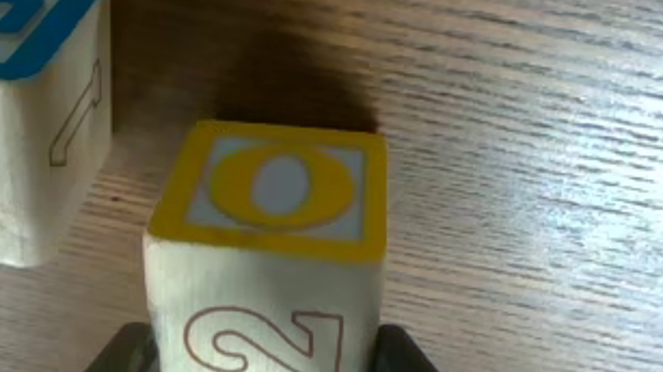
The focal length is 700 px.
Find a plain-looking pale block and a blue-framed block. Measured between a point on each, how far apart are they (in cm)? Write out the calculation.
Plain-looking pale block: pixel (268, 223), depth ≈ 8.7 cm
Blue-framed block: pixel (29, 61), depth ≈ 8.0 cm
Difference across the image ≈ 3.4 cm
Depth difference = 8.7 − 8.0 = 0.7 cm
Total distance = √(difference across the image² + depth difference²) = √(3.4² + 0.7²) = 3.5 cm
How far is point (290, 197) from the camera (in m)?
0.09
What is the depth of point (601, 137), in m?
0.10
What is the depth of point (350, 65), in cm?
10.3
